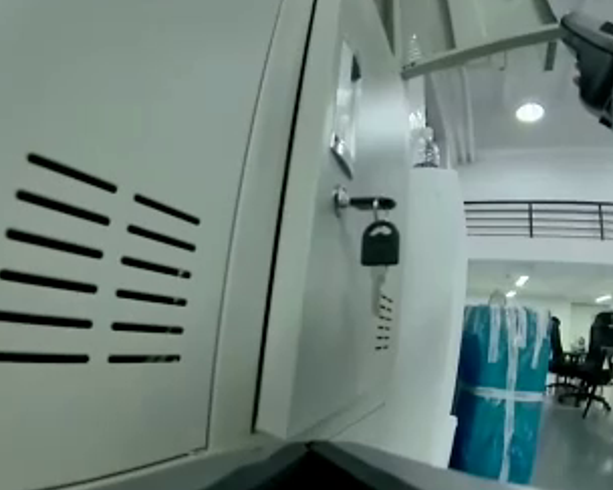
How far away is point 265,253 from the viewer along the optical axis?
6.27 inches

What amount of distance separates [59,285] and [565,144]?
7.540 meters

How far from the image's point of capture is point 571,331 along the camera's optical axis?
14.989 ft

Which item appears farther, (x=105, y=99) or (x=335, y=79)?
(x=335, y=79)

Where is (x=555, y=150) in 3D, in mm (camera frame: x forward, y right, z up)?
(5374, 5188, 2173)

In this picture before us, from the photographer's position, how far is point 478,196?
5938mm

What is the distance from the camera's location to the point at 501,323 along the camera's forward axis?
4.054ft

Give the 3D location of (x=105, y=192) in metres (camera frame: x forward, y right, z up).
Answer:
(0.089, -0.064, 0.019)

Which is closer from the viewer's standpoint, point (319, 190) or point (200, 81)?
point (200, 81)

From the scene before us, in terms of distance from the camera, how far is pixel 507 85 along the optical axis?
177.52 inches

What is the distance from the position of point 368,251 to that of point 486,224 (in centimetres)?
677.9

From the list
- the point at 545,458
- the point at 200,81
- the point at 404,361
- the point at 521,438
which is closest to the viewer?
the point at 200,81

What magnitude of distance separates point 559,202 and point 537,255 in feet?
3.727

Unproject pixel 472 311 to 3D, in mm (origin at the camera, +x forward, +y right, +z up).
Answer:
(1365, 822, -309)

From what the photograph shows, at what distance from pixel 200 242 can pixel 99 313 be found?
0.162ft

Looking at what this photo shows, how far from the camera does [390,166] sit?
13.30 inches

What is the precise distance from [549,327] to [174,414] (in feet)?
5.370

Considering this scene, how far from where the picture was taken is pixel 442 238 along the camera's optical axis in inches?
17.64

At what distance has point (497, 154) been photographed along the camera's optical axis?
5.989 meters

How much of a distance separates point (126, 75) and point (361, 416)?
32.6cm

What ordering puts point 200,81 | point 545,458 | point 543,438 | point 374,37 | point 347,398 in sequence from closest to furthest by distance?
point 200,81
point 347,398
point 374,37
point 545,458
point 543,438

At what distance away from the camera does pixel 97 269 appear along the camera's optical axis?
3.36 inches

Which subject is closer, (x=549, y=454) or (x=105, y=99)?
(x=105, y=99)
